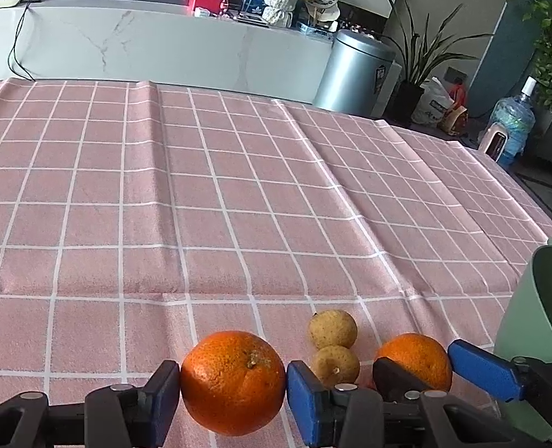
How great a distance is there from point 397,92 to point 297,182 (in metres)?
1.853

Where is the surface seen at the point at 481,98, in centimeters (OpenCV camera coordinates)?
(137.8, -86.6, 242.6)

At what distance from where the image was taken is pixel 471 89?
2368mm

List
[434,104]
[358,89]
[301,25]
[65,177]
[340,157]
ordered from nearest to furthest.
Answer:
[65,177]
[340,157]
[358,89]
[301,25]
[434,104]

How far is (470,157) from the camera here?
25.12 inches

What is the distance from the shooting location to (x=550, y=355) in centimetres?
17.7

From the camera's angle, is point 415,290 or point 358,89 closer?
point 415,290

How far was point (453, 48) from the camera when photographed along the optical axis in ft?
7.015

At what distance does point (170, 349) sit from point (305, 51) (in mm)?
1691

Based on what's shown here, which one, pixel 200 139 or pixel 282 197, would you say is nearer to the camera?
pixel 282 197

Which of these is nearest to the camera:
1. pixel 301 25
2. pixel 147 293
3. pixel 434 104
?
pixel 147 293

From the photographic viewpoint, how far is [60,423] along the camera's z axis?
0.257 ft

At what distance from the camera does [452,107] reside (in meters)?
2.180

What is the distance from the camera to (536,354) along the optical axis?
0.618ft

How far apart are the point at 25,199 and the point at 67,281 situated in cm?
9.0

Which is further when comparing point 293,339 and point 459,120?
point 459,120

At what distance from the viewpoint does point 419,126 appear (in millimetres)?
2156

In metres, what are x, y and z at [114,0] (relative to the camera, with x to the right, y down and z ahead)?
(-0.637, -0.955, 1.434)

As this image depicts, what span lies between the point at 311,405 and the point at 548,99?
116.76 inches

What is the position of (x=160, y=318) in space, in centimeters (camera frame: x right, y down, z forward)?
(-6.3, 5.2, 21.5)

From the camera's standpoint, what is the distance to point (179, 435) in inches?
6.54

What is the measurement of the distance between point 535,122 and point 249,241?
288.4cm

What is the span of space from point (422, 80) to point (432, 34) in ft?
0.962
